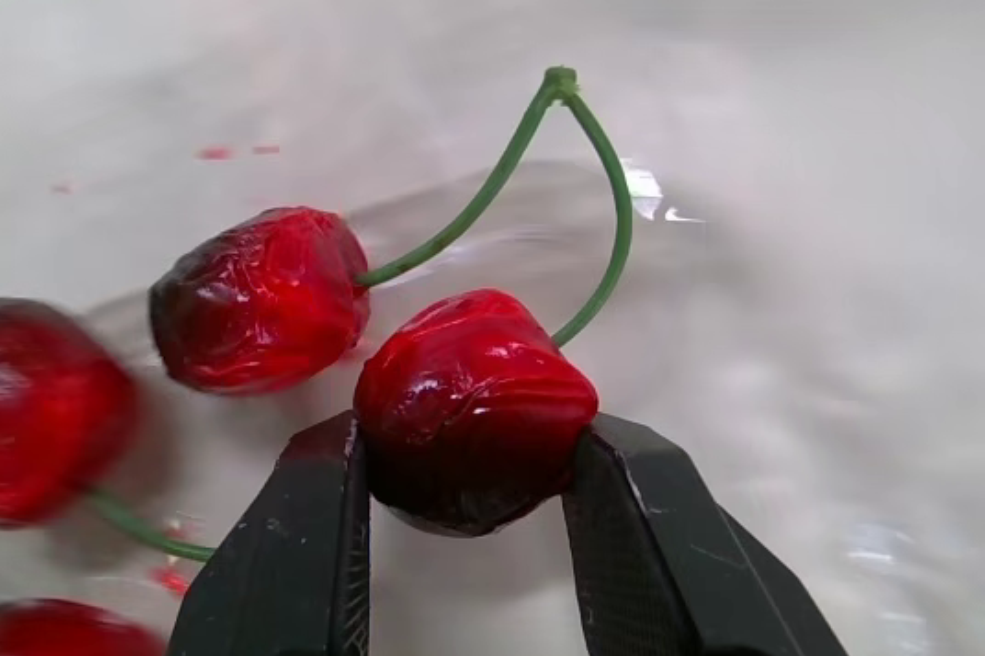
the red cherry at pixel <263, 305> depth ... 3.6 in
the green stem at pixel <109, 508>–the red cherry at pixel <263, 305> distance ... 1.7 in
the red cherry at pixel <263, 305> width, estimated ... 0.9 in
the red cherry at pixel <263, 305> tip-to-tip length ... 1.2 in
